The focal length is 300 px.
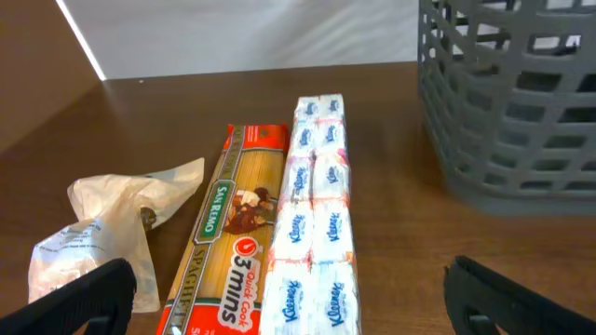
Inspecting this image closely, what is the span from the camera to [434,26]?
11.26 inches

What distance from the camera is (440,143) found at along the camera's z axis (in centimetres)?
31.4

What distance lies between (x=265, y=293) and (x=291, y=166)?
0.392 feet

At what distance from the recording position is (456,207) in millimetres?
295

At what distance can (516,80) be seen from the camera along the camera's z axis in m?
0.185

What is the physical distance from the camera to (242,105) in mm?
513

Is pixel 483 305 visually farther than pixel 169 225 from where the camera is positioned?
No

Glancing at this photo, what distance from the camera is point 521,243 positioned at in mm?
258

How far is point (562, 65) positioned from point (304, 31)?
46.4 centimetres

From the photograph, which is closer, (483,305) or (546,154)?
(483,305)

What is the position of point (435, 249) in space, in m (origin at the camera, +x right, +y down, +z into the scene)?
(0.118, 0.071, 0.262)

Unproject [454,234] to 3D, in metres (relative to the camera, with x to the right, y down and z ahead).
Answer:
(0.141, 0.060, 0.273)

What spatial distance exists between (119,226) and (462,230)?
0.305m

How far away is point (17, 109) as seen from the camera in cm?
51.5

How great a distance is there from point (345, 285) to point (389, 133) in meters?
0.275

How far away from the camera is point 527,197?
25.1cm

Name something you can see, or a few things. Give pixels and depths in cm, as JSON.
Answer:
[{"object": "tissues", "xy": [308, 223], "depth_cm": 21.1}, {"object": "spaghetti", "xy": [233, 232], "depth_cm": 26.0}]

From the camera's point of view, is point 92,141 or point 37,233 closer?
point 37,233
